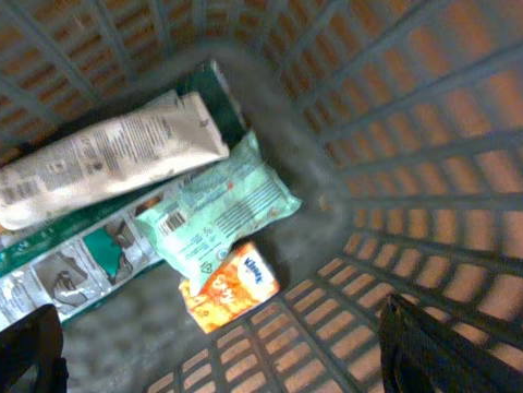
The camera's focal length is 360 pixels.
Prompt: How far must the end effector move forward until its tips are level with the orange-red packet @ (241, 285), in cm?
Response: 17.1 cm.

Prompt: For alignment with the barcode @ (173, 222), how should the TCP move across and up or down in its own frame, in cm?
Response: 3.1 cm to the left, 7.2 cm down.

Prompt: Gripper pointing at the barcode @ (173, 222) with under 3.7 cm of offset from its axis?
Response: Nope.

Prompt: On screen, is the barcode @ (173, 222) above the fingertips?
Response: Yep.

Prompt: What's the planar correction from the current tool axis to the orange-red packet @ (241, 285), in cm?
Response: 2.5 cm to the right, 13.1 cm down.

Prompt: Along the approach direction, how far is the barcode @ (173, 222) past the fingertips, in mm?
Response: 178 mm.

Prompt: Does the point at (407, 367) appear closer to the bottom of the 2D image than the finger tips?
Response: Yep.

